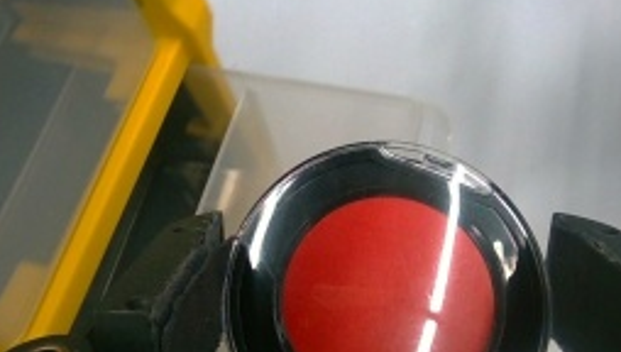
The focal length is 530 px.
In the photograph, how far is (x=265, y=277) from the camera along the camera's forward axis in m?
0.088

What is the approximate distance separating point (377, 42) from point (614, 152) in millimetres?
153

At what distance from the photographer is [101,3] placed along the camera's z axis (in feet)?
0.567

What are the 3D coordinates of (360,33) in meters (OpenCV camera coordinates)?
(0.032, -0.090, 0.343)

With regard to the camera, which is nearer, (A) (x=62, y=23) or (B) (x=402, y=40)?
(A) (x=62, y=23)

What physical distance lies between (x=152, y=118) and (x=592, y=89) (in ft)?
0.803

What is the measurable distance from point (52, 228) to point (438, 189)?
4.96 inches

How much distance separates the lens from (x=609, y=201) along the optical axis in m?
0.269

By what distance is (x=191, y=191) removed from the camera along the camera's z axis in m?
0.277

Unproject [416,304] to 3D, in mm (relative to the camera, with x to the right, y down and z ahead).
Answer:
(17, 21, 84)

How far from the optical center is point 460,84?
1.034 ft

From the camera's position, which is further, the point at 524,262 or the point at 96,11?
the point at 96,11

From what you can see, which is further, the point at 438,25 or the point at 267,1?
the point at 267,1

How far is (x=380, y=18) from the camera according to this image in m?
0.346

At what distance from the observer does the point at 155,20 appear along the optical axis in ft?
0.631

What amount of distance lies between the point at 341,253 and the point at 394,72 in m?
0.254

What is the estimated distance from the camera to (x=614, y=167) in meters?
0.277
